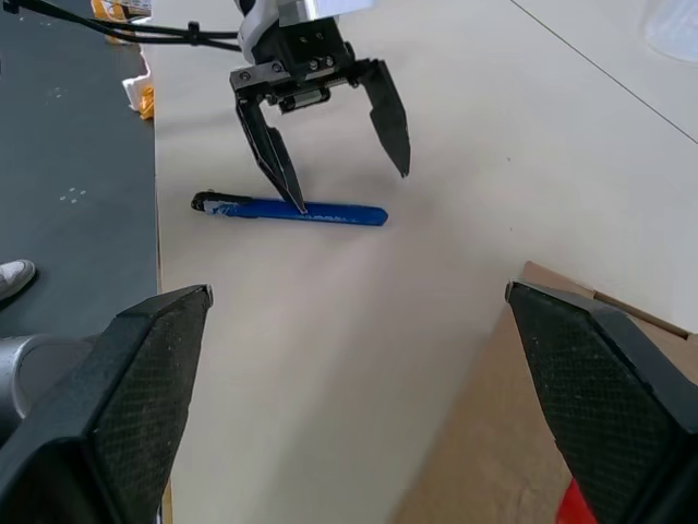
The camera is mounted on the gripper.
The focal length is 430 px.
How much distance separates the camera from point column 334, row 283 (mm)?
I'd estimate 241mm.

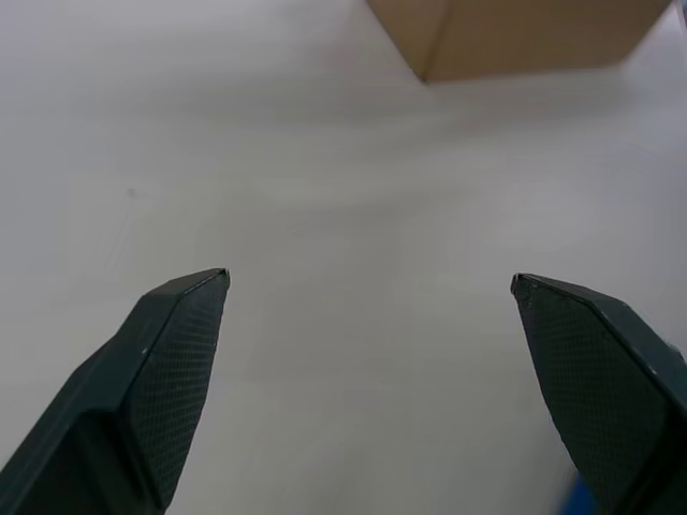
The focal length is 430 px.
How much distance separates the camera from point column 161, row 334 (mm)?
I'd estimate 65mm.

